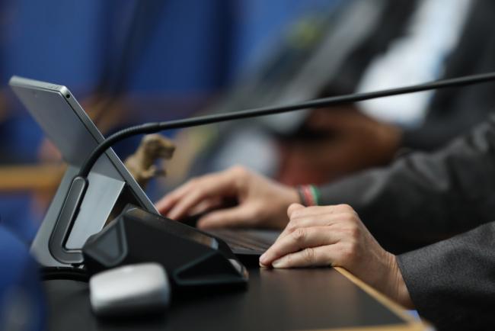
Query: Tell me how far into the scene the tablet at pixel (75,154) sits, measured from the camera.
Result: It's roughly 155.5 cm from the lens.
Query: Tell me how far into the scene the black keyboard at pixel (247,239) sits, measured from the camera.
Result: It's roughly 166.2 cm from the lens.
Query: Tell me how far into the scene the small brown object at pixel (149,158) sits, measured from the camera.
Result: It's roughly 173.4 cm from the lens.
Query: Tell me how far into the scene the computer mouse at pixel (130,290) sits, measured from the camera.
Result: It's roughly 119.9 cm from the lens.
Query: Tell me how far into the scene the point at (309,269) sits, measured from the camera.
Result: It's roughly 140.4 cm from the lens.
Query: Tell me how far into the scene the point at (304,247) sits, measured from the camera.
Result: It's roughly 141.9 cm from the lens.
